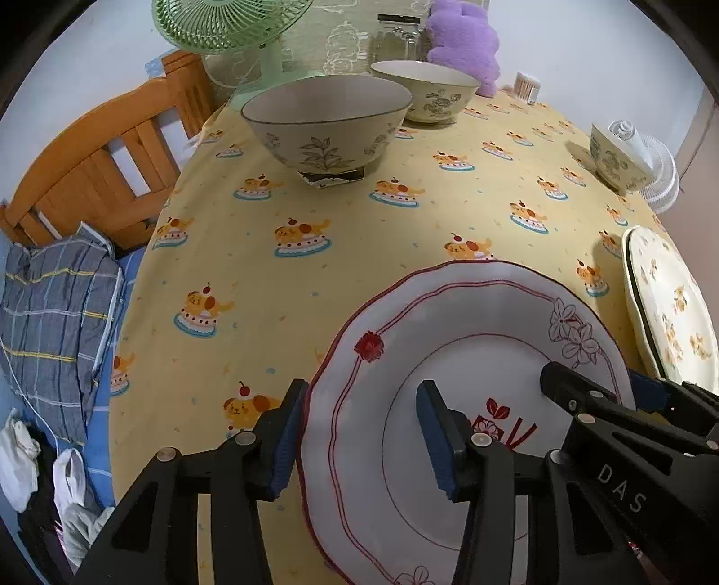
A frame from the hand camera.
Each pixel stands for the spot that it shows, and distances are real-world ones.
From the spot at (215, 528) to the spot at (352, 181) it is 22.8 centimetres.
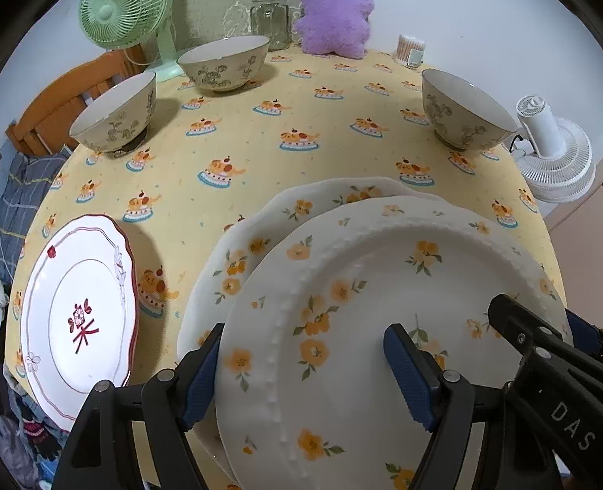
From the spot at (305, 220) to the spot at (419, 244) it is 6.7 centimetres.
